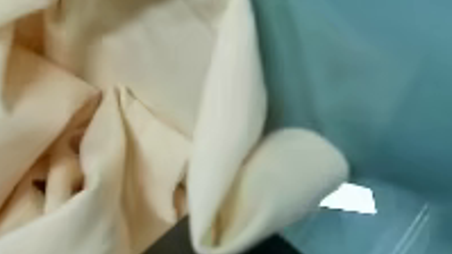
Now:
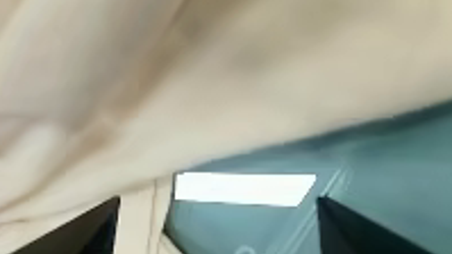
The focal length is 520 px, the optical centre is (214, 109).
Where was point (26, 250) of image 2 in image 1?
on the gripper
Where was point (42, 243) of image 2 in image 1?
on the gripper
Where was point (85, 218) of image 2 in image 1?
on the gripper
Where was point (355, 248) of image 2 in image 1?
on the gripper
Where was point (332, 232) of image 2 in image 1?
on the gripper
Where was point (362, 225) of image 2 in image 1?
on the gripper
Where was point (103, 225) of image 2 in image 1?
on the gripper
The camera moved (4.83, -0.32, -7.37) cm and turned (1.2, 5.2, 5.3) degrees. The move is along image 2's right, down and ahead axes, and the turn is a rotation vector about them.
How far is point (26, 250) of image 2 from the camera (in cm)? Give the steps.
Match in image 1: it moves with the camera, so can't triangulate
Estimated depth ≈ 14.3 cm
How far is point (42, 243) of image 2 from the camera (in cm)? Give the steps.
Match in image 1: it moves with the camera, so can't triangulate
Estimated depth ≈ 14.8 cm
